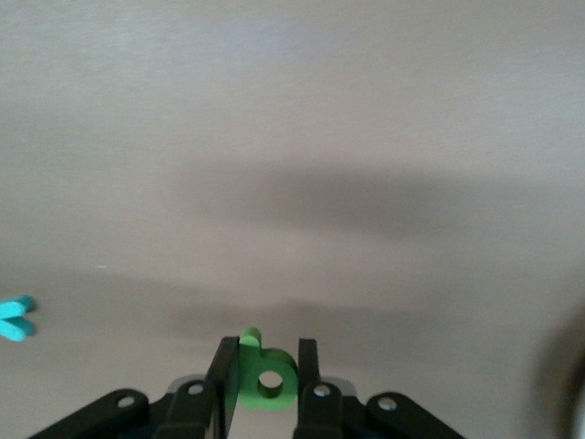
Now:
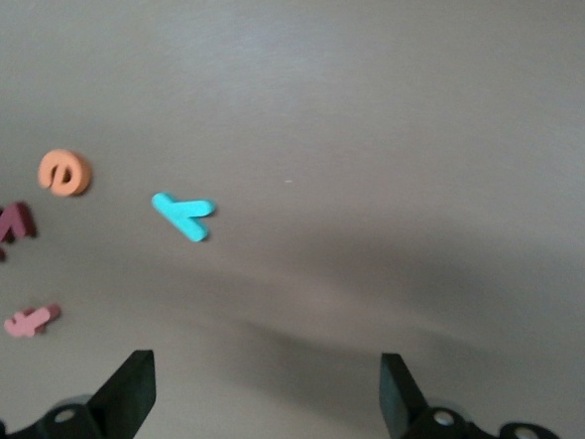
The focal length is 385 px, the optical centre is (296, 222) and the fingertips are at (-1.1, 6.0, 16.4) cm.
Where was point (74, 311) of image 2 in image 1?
out of view
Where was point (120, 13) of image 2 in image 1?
out of view
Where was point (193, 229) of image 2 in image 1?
[11, 330]
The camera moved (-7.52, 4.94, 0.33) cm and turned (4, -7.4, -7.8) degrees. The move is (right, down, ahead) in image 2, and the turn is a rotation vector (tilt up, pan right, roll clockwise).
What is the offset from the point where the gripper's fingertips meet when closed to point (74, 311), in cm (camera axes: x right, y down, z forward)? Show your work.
In image 1: out of view, so can't triangulate
Depth ~ 23.9 cm
Right of the camera = (x - centre x) * depth / focal length = (74 - 296) * 23.9 / 385 = -13.8 cm
Down from the camera = (y - centre y) * depth / focal length = (311 - 222) * 23.9 / 385 = 5.5 cm
Offset = (right, down, depth) - fingertips = (-13.8, 5.5, 23.9) - (-1.1, 6.0, 16.4) = (-12.7, -0.5, 7.5) cm
Between the fingers? no
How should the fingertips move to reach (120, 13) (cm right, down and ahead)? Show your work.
In image 1: out of view, so can't triangulate
Depth ~ 20.4 cm
Right of the camera = (x - centre x) * depth / focal length = (120 - 296) * 20.4 / 385 = -9.3 cm
Down from the camera = (y - centre y) * depth / focal length = (13 - 222) * 20.4 / 385 = -11.1 cm
Offset = (right, down, depth) - fingertips = (-9.3, -11.1, 20.4) - (-1.1, 6.0, 16.4) = (-8.2, -17.1, 4.0) cm
Between the fingers? no
